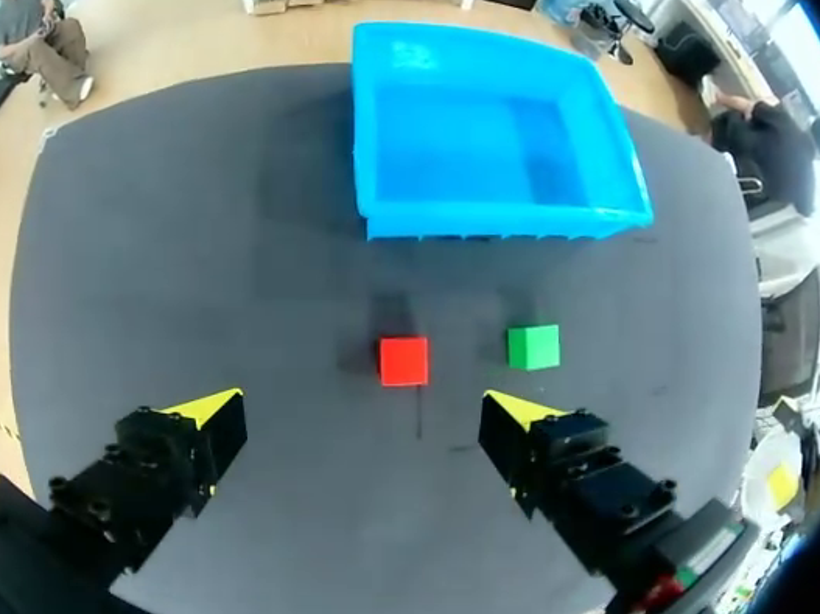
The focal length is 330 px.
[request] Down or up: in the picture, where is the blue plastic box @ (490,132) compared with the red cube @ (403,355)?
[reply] Up
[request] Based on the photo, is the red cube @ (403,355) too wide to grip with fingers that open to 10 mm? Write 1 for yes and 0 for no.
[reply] 1
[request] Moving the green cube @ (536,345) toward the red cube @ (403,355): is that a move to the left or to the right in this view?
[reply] Left
